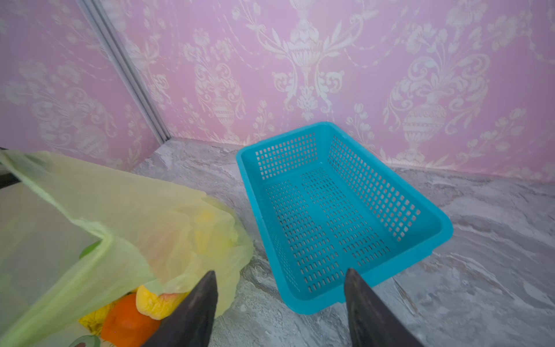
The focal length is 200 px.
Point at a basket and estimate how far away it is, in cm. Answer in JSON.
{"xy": [340, 214], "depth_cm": 42.7}
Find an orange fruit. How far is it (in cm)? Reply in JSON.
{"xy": [130, 328], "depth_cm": 26.0}
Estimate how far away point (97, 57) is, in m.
0.585
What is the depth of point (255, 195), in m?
0.372
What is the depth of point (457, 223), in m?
0.383
